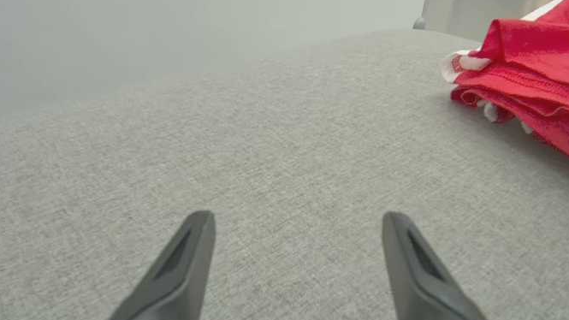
[request] What's the spatial distance between the point at <2, 39> and the point at <365, 84> in mm? A rough figure will do.
[reply] 439 millimetres
[request] What's the spatial distance between the point at <157, 91> and the point at <346, 124> in mm? A rough figure will do.
[reply] 144 millimetres
[request] What's the spatial distance between the point at <272, 23> and the point at <351, 93> in mm? A rough figure will do.
[reply] 495 millimetres
[request] Give me the range from the camera to the point at <346, 124>. (in mm) A rough figure will do.
[reply] 264 millimetres
[request] Which one's nearer, the point at <272, 23> or the point at <365, 84>?
[reply] the point at <365, 84>
[request] In terms of distance from the camera, does the point at <351, 93> exceed the point at <173, 40>?
[reply] no
[request] What's the distance to the point at <157, 91> from the camera position in mm? A rough figure will do.
[reply] 315 millimetres
[request] Looking at this photo, what's the depth of the point at <2, 39> in mm? A rough figure will do.
[reply] 501 millimetres
